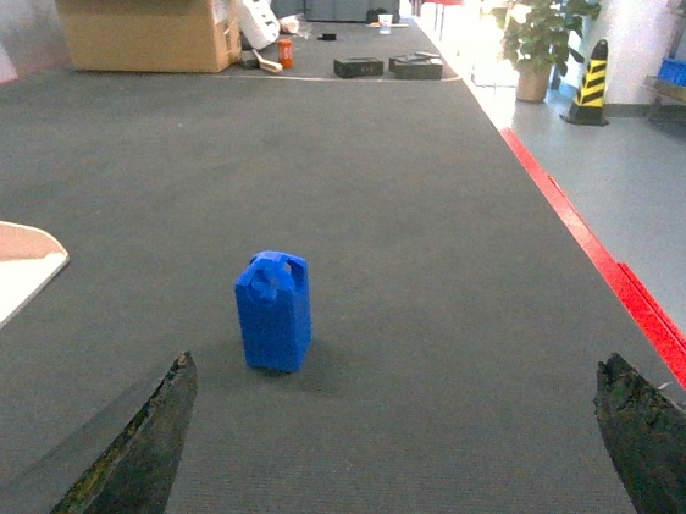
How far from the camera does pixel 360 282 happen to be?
509 millimetres

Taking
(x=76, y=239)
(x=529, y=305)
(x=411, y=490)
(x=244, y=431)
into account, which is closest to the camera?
(x=411, y=490)

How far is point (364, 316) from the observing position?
1.504ft

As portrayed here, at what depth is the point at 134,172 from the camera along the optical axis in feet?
2.566

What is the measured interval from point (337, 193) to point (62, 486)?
669 millimetres

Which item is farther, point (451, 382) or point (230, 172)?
point (230, 172)

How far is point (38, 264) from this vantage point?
53.0 cm

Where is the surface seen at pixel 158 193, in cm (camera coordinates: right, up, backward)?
(-26.9, 9.3, -71.4)

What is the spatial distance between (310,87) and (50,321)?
1027mm

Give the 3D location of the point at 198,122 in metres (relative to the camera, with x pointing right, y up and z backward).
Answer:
(-0.303, 0.282, -1.028)

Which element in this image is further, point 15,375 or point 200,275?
point 200,275

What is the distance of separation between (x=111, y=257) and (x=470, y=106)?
0.879m

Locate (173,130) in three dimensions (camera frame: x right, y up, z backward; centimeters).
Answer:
(-33.9, 25.5, -98.4)

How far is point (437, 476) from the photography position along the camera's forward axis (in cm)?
31.3

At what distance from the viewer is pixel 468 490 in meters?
0.305

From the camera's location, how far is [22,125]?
3.335 ft

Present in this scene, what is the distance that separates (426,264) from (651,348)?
0.227 m

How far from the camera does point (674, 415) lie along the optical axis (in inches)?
3.12

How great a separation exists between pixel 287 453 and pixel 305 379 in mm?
69

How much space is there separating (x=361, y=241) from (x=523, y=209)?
0.819 ft

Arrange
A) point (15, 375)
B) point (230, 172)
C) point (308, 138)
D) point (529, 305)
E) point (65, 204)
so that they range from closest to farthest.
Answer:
1. point (15, 375)
2. point (529, 305)
3. point (65, 204)
4. point (230, 172)
5. point (308, 138)

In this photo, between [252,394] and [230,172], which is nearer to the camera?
[252,394]

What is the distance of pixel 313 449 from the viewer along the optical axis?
1.086ft
